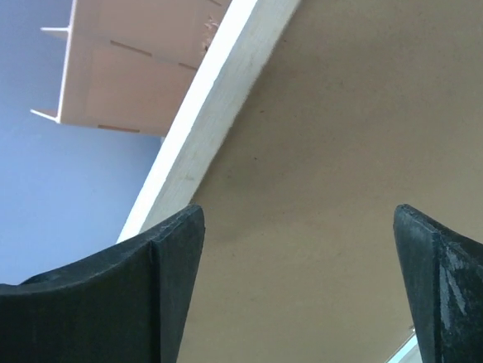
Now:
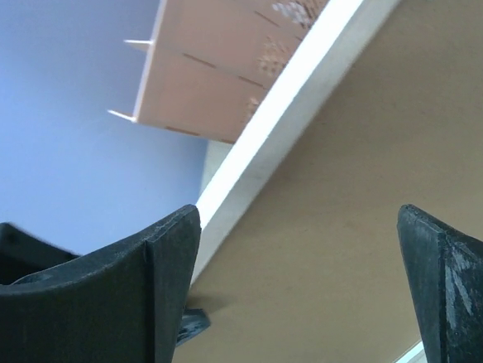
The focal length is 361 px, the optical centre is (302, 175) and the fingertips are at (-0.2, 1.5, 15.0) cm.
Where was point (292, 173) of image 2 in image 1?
[232, 170]
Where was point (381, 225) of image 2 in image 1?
[346, 222]
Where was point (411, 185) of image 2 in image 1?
[375, 175]
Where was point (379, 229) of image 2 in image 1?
[344, 226]
